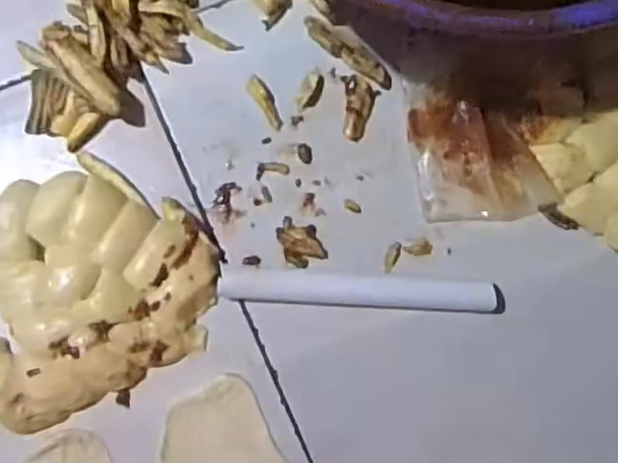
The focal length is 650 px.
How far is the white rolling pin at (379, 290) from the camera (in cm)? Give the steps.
Endpoints: (218, 282), (502, 299)
Actual span ≈ 22.6 cm
Apparent span = √((502 − 218)² + (299 − 282)²) = 285 px
Distance = focal length × actual span ÷ apparent span = 650 × 22.6 ÷ 285 = 51.5 cm
